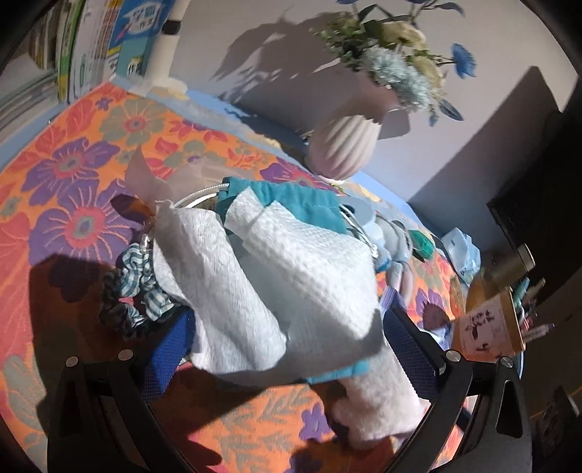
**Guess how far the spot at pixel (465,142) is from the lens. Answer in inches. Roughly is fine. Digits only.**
13

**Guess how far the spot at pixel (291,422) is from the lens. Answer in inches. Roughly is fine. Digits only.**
5

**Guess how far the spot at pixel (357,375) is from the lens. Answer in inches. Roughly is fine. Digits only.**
5

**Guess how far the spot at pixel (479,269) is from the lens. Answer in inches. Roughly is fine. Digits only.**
13

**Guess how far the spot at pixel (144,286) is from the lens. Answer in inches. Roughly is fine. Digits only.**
4

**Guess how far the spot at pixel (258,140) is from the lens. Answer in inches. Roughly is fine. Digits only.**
12

